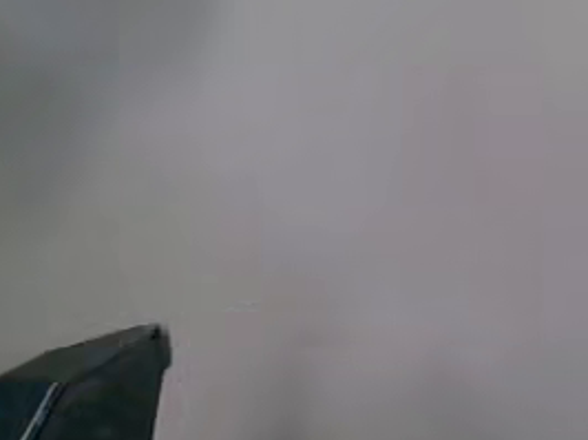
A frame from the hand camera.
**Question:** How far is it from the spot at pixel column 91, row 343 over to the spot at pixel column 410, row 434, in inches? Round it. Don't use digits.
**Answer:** Two inches.

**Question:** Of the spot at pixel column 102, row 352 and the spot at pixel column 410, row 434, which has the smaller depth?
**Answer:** The spot at pixel column 102, row 352.

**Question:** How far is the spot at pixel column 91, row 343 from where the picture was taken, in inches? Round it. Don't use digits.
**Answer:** Four inches.

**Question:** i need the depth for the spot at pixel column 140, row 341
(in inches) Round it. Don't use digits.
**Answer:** Four inches.

